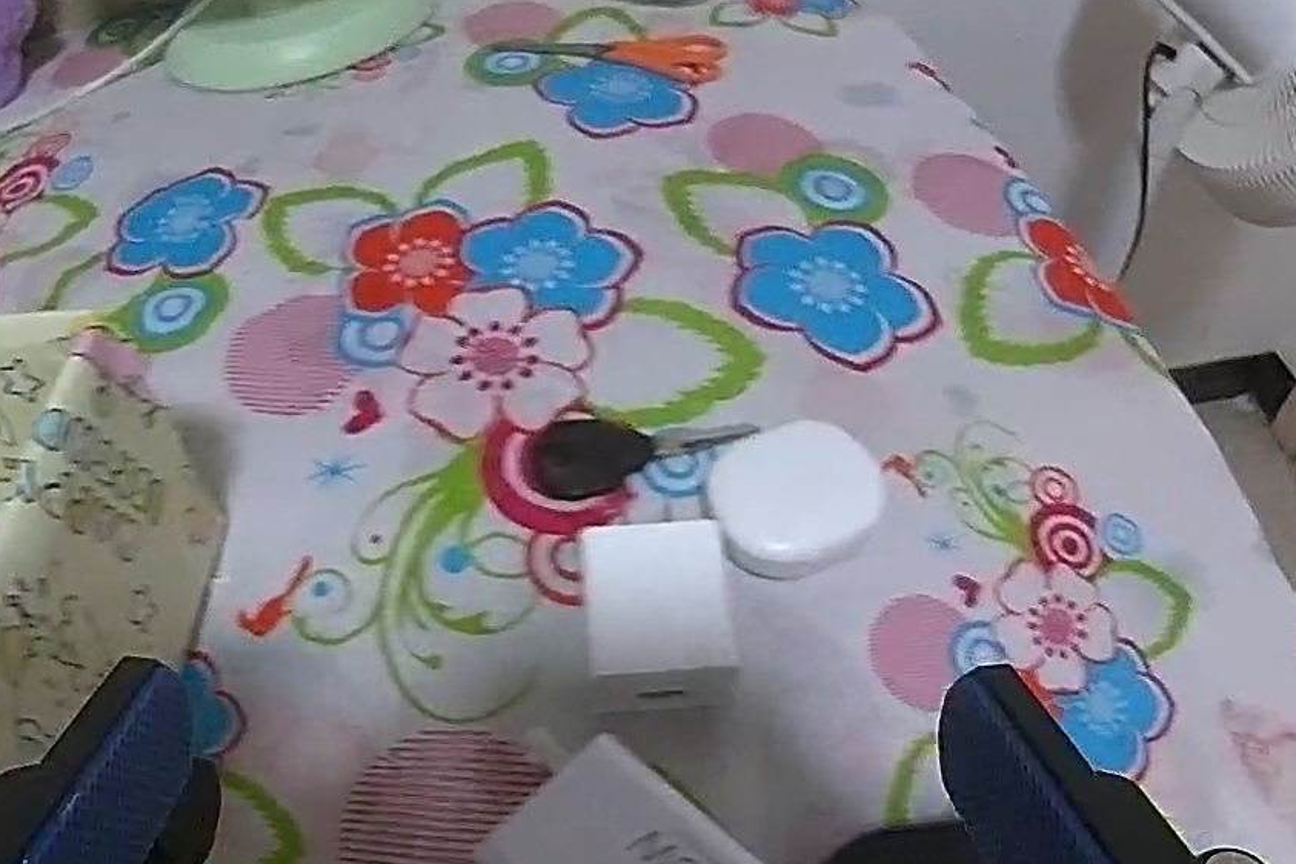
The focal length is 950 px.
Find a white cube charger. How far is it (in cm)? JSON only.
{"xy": [657, 615], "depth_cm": 24.1}
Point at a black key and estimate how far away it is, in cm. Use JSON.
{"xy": [588, 460], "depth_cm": 30.1}
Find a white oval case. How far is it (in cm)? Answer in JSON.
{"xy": [795, 500], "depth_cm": 27.0}
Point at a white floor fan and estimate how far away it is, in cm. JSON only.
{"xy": [1295, 46], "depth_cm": 50.6}
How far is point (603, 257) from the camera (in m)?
0.372
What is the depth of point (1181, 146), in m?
0.622
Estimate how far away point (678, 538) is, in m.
0.255
